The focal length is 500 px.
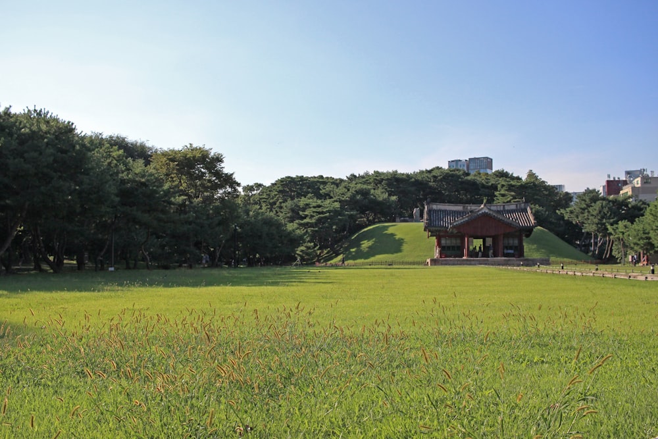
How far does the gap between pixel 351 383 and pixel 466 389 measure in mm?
1091

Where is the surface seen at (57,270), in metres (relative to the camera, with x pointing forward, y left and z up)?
(30.23, 16.25, -3.07)

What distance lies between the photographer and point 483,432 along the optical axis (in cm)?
378

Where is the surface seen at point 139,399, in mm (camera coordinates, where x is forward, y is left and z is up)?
(4449, 1667, -1583)

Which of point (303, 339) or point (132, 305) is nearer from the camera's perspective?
point (303, 339)

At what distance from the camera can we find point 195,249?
41.0 m

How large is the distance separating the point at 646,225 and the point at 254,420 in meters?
47.5

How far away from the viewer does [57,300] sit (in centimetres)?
1268

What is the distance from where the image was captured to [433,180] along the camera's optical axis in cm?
7644

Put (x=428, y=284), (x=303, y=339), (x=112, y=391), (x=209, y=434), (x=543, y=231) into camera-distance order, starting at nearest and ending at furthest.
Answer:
(x=209, y=434) → (x=112, y=391) → (x=303, y=339) → (x=428, y=284) → (x=543, y=231)

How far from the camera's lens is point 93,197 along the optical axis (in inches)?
1022

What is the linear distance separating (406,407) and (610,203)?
6917cm

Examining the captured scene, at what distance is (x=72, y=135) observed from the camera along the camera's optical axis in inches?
1027

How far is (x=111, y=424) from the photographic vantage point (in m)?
3.97

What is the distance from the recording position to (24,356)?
5934 millimetres

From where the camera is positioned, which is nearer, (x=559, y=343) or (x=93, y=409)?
(x=93, y=409)

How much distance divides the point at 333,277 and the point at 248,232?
24.8 m

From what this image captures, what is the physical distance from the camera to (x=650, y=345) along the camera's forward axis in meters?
6.70

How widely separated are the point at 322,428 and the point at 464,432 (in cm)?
107

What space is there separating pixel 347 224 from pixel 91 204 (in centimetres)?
4157

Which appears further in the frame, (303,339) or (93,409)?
(303,339)

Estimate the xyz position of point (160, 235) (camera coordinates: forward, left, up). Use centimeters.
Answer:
(4112, 1369, -134)

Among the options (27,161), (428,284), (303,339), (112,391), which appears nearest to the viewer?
(112,391)
